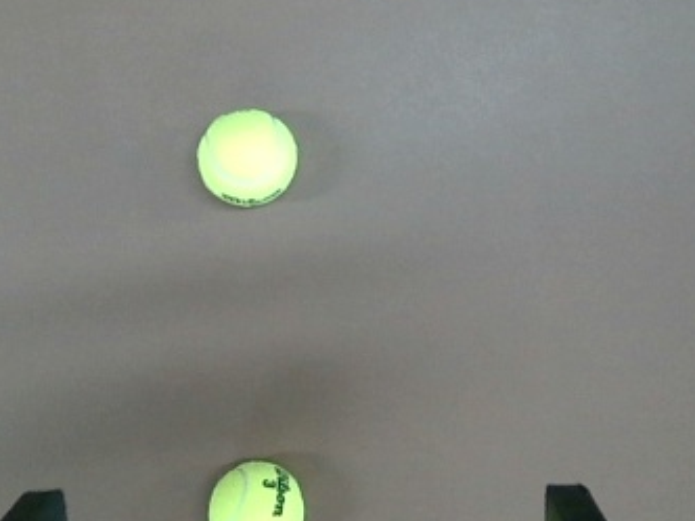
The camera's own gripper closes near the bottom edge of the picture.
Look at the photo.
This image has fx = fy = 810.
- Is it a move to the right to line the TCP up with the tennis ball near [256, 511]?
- Nope
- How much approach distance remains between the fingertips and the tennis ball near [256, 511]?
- About 367mm, forward only.
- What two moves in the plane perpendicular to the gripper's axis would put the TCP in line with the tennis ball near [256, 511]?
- It's 57mm left and 192mm down.
